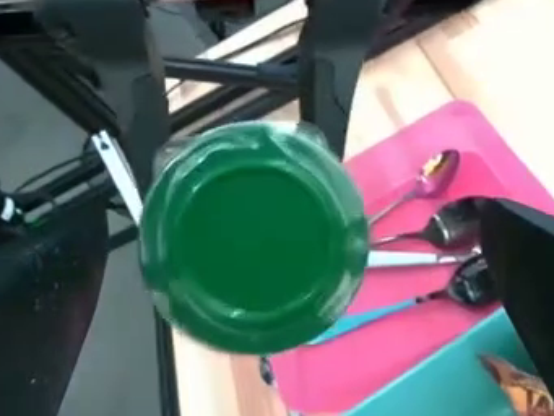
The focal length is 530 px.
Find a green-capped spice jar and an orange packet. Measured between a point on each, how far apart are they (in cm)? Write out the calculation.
Green-capped spice jar: pixel (254, 223), depth ≈ 10.2 cm
Orange packet: pixel (525, 389), depth ≈ 30.5 cm
Offset in the image plane ≈ 20.2 cm
Depth offset = 30.5 − 10.2 = 20.3 cm
Distance = √(offset in the image plane² + depth offset²) = √(20.2² + 20.3²) = 28.6 cm
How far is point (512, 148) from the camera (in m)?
0.496
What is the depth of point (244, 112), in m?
0.689
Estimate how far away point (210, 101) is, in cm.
72.9
